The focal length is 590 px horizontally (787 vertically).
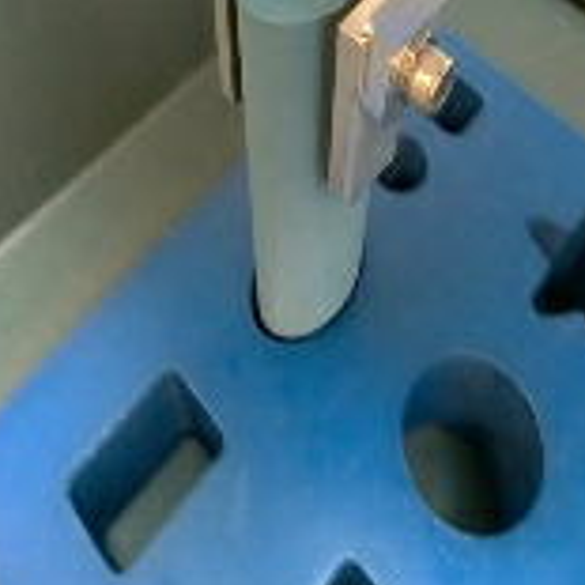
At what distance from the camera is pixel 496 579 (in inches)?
6.62

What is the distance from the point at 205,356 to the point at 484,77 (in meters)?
0.143

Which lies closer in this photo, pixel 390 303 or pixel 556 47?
pixel 390 303

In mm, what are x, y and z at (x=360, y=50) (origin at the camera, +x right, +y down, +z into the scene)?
(13, -34, 109)

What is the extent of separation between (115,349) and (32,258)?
0.315 ft

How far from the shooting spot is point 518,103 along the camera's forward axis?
0.768 ft

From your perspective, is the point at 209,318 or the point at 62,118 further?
the point at 62,118

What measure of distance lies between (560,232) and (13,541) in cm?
19.5

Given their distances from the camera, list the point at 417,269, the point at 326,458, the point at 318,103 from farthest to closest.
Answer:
the point at 417,269 → the point at 326,458 → the point at 318,103

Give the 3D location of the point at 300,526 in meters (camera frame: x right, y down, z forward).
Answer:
(0.002, 0.050, 0.173)

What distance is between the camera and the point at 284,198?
146mm

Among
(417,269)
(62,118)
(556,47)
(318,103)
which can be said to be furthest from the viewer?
(556,47)

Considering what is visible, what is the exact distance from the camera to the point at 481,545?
0.562 ft

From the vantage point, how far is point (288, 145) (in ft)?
0.438

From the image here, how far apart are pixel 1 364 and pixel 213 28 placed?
0.530 ft

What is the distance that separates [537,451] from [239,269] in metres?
0.104

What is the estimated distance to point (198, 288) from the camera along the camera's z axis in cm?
20.1

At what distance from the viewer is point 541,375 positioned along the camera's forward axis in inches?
7.51

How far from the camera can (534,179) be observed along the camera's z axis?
0.721 ft

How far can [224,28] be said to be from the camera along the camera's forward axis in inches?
5.24

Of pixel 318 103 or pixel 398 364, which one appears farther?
pixel 398 364

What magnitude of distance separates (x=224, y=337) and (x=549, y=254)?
0.405 ft

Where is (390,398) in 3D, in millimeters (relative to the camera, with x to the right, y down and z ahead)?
(30, 24, 187)
